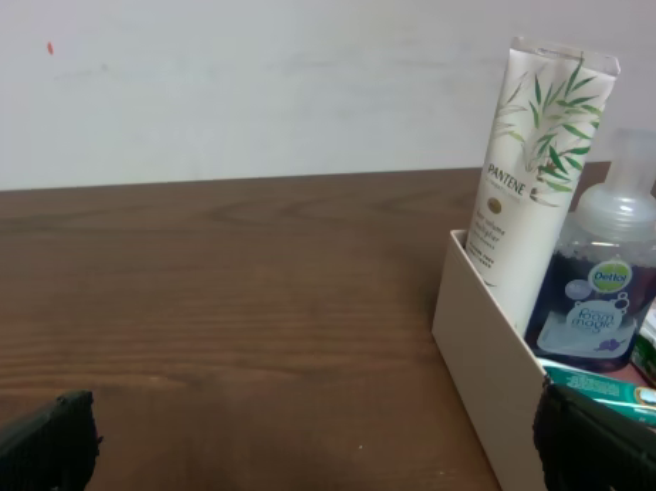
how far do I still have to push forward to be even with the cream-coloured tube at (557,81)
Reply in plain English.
The approach-axis offset between the TCP and the cream-coloured tube at (557,81) is 16.3 centimetres.
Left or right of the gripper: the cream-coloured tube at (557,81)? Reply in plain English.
For alignment with the cream-coloured tube at (557,81), the direction of travel is right.
